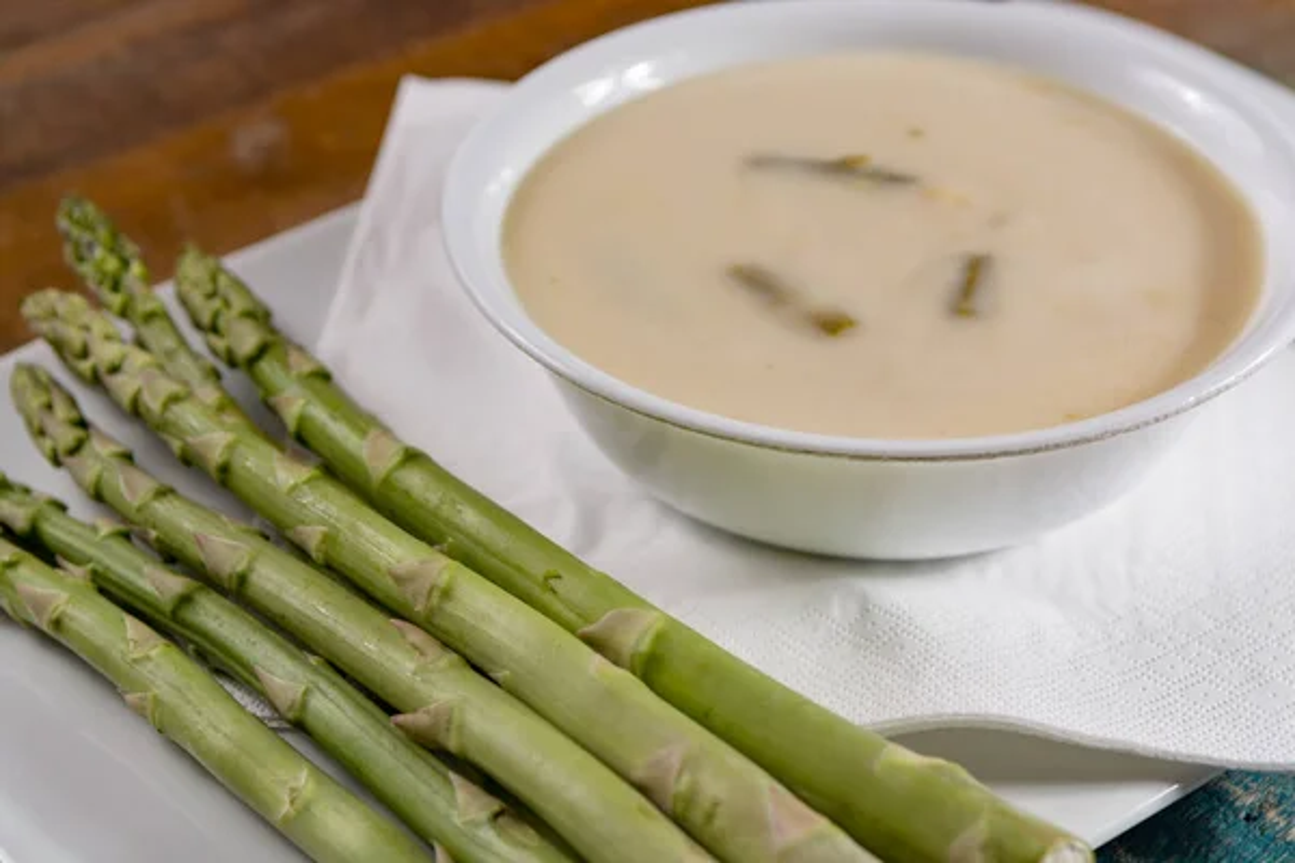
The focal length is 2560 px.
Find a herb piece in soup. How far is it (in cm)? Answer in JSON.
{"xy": [834, 167], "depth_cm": 46.9}
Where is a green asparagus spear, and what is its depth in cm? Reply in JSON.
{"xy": [134, 298], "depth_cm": 48.8}
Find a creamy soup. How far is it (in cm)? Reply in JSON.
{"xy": [885, 249], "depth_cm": 44.5}
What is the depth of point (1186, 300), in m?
0.433
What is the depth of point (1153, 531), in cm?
43.1
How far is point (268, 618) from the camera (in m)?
0.413
